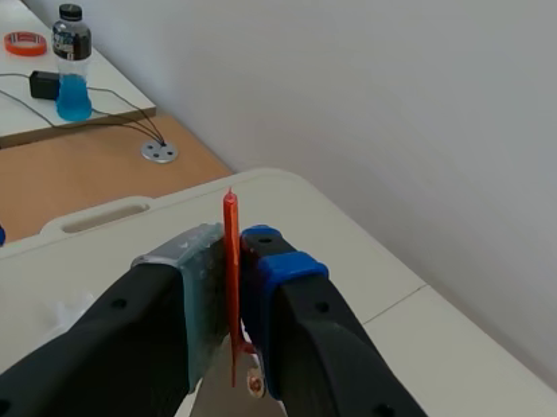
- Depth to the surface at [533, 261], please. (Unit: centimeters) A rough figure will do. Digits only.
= 67
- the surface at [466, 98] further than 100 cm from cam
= no
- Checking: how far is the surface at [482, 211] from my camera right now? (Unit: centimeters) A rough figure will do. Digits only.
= 70
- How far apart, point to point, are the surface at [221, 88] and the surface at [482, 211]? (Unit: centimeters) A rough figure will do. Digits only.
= 56
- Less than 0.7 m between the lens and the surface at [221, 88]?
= no
